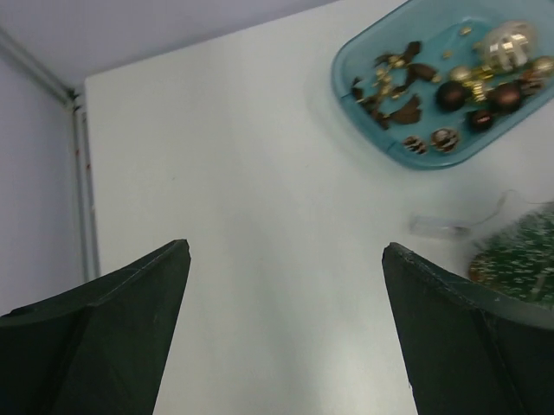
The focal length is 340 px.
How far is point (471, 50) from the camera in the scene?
1.884ft

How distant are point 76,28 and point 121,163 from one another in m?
0.243

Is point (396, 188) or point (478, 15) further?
point (478, 15)

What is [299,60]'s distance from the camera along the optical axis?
617 millimetres

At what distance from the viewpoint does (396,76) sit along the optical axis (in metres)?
0.571

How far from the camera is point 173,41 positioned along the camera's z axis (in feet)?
2.130

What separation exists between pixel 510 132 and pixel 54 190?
30.18 inches

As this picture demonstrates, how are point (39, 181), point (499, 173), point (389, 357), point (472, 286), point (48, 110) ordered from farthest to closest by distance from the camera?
1. point (48, 110)
2. point (39, 181)
3. point (499, 173)
4. point (389, 357)
5. point (472, 286)

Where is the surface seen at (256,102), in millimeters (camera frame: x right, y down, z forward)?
(-44, -188, 601)

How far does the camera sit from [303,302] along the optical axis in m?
0.485

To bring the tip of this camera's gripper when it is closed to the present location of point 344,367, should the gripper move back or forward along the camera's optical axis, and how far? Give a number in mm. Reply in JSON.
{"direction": "forward", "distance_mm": 304}

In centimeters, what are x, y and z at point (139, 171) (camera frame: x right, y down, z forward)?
(-24.6, -6.3, 58.5)

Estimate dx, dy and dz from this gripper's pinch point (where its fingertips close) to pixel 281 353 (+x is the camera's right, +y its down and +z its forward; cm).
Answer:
(-0.1, 18.2, 31.8)

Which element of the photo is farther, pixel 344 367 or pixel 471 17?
pixel 471 17

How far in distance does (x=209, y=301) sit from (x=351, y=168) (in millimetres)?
300

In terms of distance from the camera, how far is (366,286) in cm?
48.2

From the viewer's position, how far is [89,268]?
55.6 centimetres

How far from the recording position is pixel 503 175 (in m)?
0.506

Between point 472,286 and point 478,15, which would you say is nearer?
point 472,286

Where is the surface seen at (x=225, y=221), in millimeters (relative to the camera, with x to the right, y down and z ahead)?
(-89, 22, 537)

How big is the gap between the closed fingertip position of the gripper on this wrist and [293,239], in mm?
368

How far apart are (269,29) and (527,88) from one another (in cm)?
45.1

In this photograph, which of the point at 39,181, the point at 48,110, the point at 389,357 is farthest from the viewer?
the point at 48,110

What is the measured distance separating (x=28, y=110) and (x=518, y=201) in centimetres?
81.4

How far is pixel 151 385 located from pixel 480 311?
0.101 metres

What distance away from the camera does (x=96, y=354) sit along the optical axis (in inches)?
3.11

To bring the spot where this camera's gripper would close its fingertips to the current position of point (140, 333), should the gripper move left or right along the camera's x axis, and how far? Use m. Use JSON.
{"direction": "left", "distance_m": 0.044}
